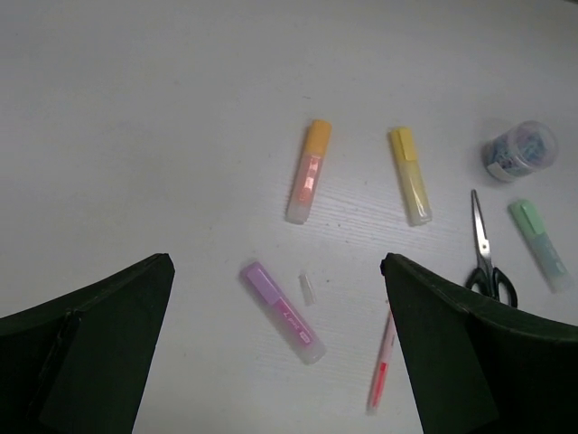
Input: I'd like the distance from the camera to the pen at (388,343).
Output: 37.8 centimeters
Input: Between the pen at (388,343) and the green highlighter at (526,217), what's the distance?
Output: 22.9 centimeters
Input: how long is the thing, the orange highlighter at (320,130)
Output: 11.9 centimeters
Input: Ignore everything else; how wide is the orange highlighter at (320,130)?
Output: 2.4 centimeters
